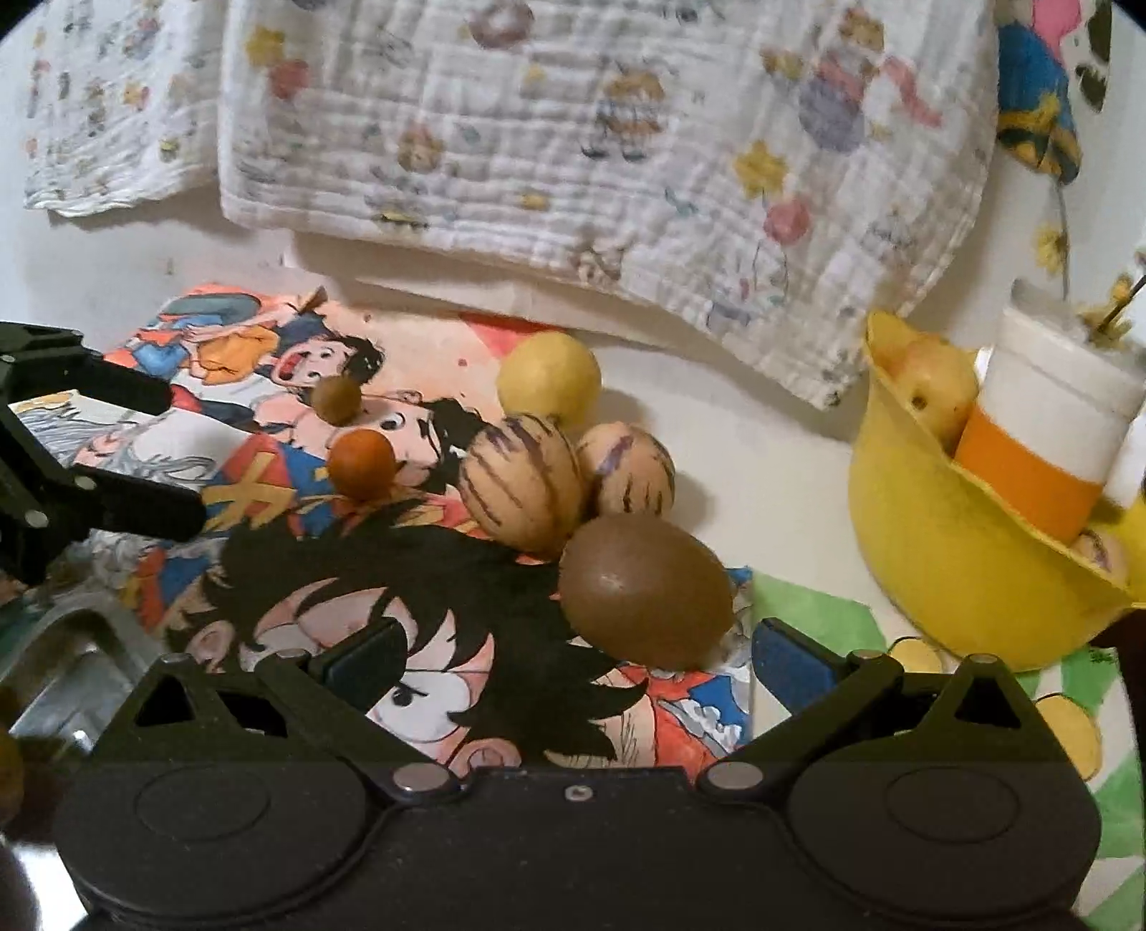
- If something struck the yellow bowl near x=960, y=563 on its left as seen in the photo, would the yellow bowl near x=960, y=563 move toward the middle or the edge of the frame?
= the edge
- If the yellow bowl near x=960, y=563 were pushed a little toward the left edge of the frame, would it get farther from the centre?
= no
